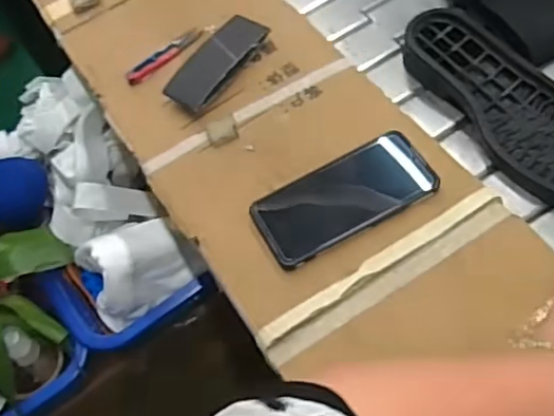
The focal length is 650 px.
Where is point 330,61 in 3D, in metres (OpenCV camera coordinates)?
(0.058, -0.157, 0.702)

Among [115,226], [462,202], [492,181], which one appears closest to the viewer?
[462,202]

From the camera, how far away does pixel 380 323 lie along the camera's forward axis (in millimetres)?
531

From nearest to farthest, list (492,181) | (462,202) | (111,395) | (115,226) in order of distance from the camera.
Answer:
(462,202)
(492,181)
(115,226)
(111,395)

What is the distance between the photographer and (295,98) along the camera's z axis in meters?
0.679

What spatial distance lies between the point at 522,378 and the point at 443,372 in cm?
5.7

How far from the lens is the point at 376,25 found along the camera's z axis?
77.9 centimetres

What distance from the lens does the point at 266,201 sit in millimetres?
615

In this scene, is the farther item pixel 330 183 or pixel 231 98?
pixel 231 98

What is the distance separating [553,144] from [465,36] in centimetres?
15.1

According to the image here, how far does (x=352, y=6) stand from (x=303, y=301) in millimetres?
412

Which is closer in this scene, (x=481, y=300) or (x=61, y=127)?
(x=481, y=300)

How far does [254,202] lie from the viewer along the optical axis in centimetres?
61.5

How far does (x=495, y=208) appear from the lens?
57.0 centimetres

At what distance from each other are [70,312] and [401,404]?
413 millimetres

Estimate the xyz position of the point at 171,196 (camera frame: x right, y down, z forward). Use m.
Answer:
(-0.103, -0.011, 0.637)

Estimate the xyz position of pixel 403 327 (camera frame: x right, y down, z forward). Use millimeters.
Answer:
(102, 97, 525)

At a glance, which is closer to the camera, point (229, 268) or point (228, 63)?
point (229, 268)

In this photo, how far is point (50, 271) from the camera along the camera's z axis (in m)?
0.765

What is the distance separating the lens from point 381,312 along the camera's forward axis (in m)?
0.536

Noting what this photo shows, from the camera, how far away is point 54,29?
31.40 inches

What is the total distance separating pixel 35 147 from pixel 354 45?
41.7 centimetres

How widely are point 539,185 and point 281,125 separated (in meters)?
0.256
